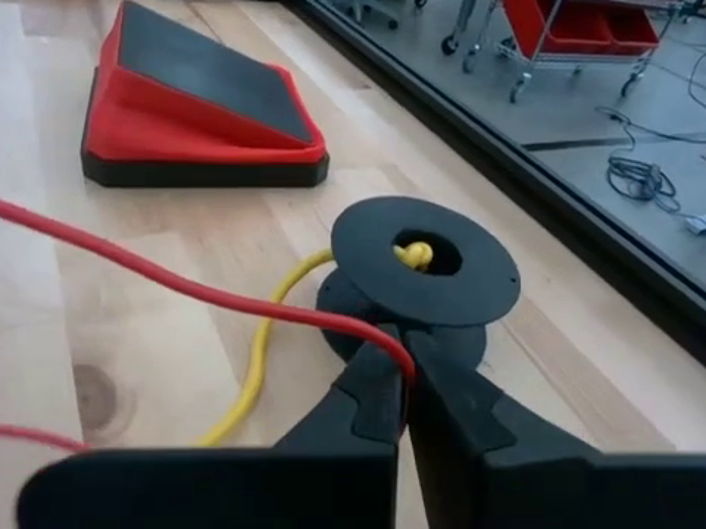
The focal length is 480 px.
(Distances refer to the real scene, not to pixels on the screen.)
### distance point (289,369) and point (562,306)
Around 12.9 centimeters.

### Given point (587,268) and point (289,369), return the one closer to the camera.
Point (289,369).

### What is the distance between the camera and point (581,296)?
Around 22.1 centimeters.

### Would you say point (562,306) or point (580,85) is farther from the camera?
Point (580,85).

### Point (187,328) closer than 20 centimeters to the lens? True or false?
True.

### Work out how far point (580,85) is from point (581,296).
Around 349.1 centimeters.

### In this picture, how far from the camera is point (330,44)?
Around 42.1 centimeters.

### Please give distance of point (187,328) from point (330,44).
Around 33.8 centimeters.

